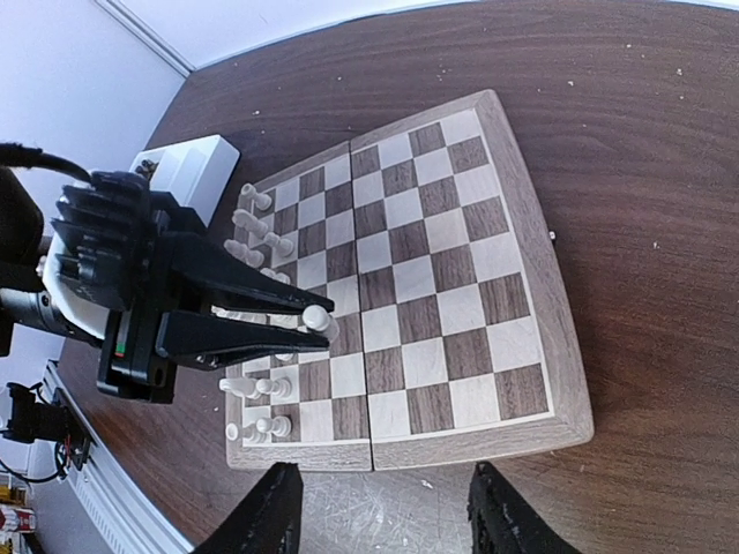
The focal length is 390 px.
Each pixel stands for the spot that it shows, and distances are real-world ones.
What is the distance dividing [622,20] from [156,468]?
0.720 metres

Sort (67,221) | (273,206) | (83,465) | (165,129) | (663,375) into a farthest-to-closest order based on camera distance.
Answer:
1. (165,129)
2. (83,465)
3. (273,206)
4. (663,375)
5. (67,221)

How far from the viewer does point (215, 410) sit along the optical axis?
1.162 ft

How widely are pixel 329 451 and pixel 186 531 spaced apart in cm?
22.8

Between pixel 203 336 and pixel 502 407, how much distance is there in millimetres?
173

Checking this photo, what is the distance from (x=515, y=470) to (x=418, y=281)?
148mm

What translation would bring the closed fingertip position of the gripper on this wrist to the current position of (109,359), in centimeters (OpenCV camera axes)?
(-11.7, -1.7, 4.9)

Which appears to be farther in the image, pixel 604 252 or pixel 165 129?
pixel 165 129

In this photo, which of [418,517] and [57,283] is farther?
[418,517]

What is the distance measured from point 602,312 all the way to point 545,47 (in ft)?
0.903

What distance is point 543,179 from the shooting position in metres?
0.286

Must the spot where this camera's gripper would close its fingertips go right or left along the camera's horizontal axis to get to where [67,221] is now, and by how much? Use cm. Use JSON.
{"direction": "left", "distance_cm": 8.8}

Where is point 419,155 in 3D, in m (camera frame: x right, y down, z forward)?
(0.037, -0.099, 0.318)

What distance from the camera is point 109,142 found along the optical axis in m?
0.672

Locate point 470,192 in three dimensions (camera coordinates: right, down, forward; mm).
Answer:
(71, -61, 283)

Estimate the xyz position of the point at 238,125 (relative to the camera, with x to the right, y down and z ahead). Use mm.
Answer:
(-201, -218, 524)

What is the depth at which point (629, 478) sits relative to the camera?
0.613 ft

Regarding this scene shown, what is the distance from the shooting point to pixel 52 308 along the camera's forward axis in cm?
15.4

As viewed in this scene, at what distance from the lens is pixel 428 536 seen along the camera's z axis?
229 millimetres

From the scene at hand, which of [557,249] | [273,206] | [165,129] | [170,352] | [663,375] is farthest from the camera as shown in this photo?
[165,129]

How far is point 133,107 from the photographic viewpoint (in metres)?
0.699

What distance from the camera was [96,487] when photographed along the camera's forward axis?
40.9 centimetres

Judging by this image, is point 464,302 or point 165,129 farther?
point 165,129

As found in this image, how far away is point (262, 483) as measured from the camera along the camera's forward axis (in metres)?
0.079

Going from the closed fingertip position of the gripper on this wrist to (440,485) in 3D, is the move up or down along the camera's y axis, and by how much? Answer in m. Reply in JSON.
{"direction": "down", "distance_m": 0.091}

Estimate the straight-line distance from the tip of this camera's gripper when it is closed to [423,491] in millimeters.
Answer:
184

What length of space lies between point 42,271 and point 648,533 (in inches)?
14.80
